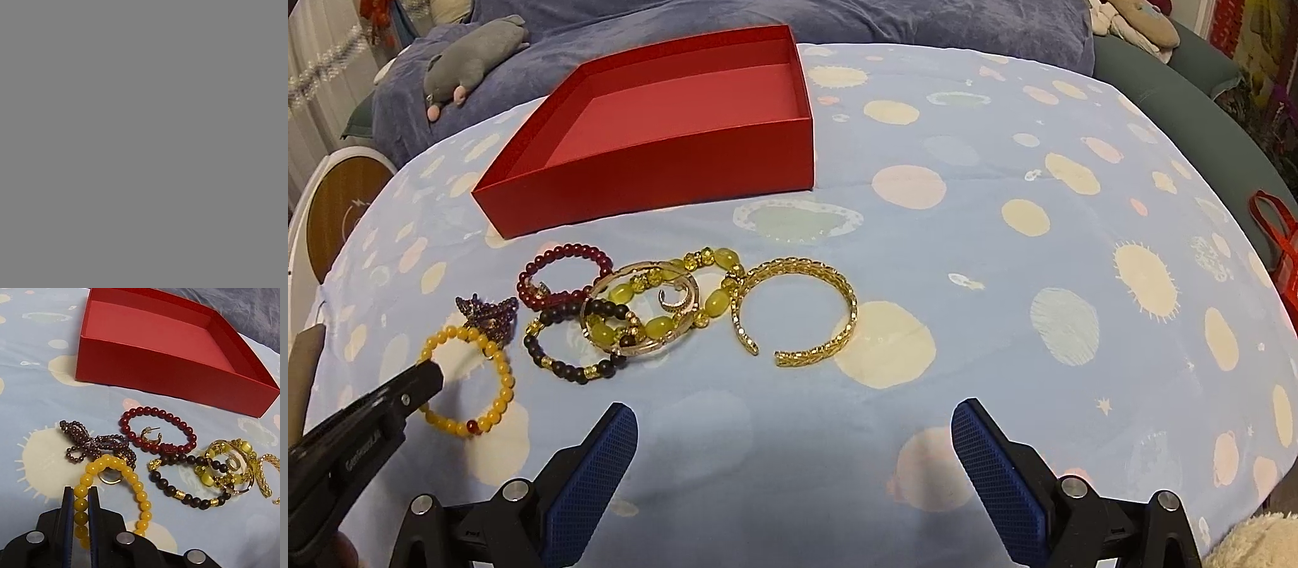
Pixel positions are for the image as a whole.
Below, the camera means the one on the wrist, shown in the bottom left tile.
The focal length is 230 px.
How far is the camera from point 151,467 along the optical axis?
17.4 centimetres

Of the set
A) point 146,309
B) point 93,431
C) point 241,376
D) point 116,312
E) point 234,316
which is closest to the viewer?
point 93,431

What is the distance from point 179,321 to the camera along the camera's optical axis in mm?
401

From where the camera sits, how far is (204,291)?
3.037 ft

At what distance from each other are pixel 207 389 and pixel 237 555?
160mm

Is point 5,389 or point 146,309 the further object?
point 146,309

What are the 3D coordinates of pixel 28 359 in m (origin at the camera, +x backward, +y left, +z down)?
(-0.213, 0.113, -0.074)

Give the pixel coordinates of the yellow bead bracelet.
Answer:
(114, 493)

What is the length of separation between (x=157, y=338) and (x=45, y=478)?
26.1 centimetres

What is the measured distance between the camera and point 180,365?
0.21 meters

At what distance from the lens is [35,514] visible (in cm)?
12.5

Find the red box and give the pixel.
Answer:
(162, 348)

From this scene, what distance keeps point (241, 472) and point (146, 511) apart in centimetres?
11.4

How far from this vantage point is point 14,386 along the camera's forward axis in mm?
184

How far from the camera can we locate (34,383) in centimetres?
19.3

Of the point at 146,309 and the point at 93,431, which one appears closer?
the point at 93,431

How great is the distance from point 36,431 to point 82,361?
0.08 metres

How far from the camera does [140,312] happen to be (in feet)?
1.23

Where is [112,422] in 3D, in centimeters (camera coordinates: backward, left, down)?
(-19.4, 2.3, -0.5)
